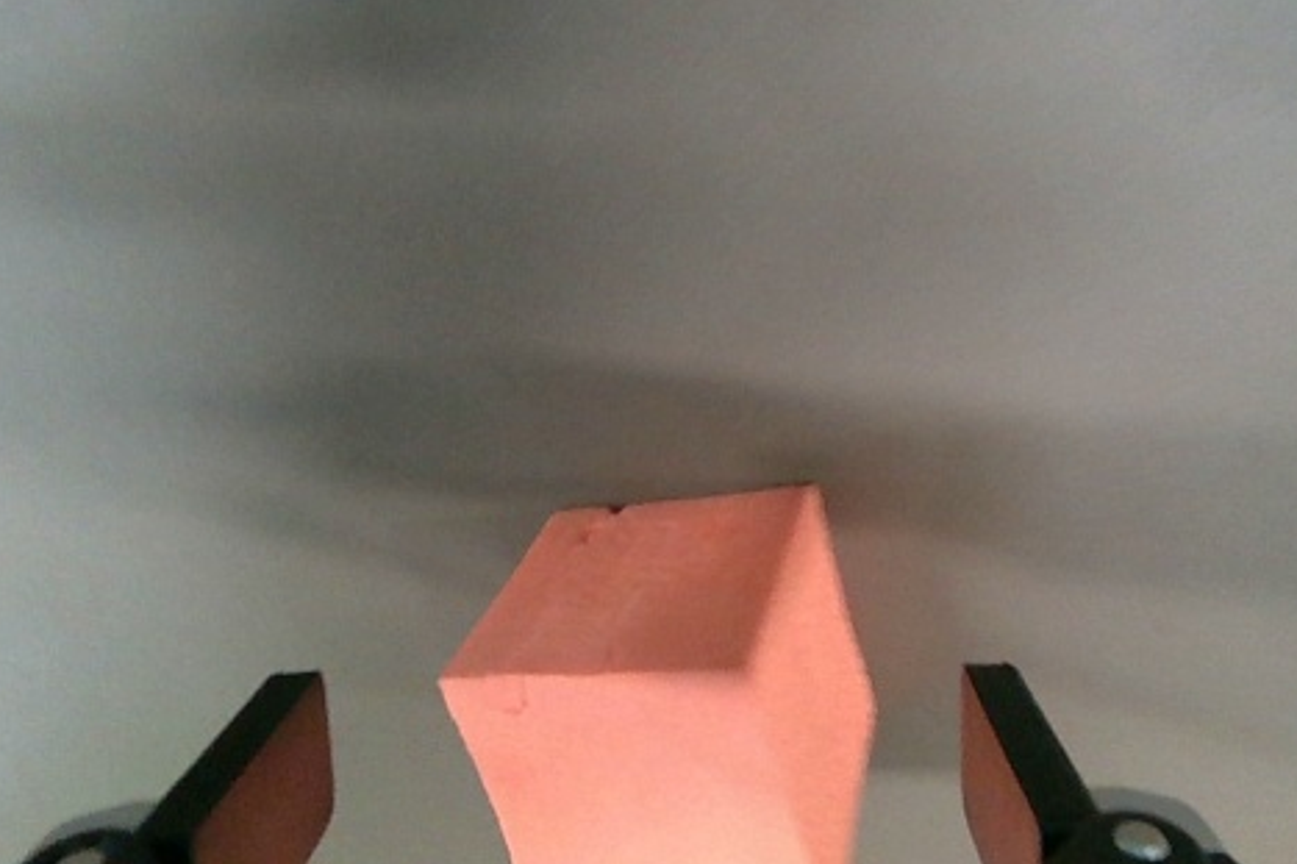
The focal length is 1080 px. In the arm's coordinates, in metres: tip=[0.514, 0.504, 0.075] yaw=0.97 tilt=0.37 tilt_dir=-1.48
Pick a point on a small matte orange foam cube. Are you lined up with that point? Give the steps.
Small matte orange foam cube: at (659, 693)
Going straight down, the gripper lands at: (731, 520)
Error right in the picture ≈ -0.001 m
Error up in the picture ≈ -0.009 m
Picture right, in the arm's axes = (cos(yaw), sin(yaw)) = (cos(0.97), sin(0.97)) = (0.565, 0.825)
Picture up, in the arm's axes = (-sin(yaw), cos(yaw)) = (-0.825, 0.565)
Move = error right · picture right + error up · picture up = -0.001 · (0.565, 0.825) + (-0.009) · (-0.825, 0.565) = (0.007, -0.006) m
New position = tip + move = (0.514, 0.504) + (0.007, -0.006) = (0.521, 0.498) m
Length of the move = √(0.007² + (-0.006)²) = 0.009 m
Lined up (within 0.02 m)? 0.009 < 0.02, so yes
